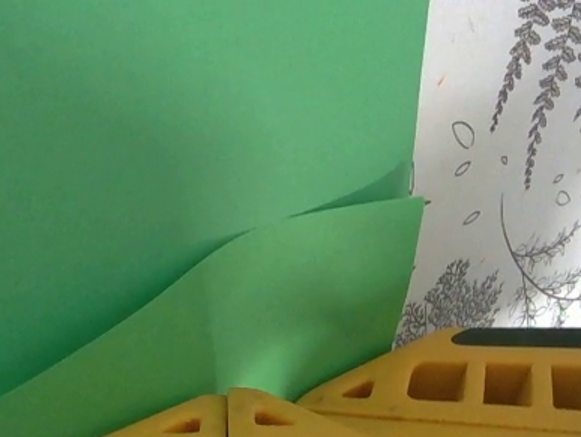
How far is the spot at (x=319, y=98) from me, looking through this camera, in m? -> 0.093 meters
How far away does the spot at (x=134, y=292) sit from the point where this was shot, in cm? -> 8.2 centimeters
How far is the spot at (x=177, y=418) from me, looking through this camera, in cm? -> 8.1 centimeters
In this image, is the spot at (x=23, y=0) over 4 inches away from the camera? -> no
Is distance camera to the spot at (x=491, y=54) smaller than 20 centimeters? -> yes
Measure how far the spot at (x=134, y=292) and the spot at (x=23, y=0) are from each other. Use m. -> 0.041 meters
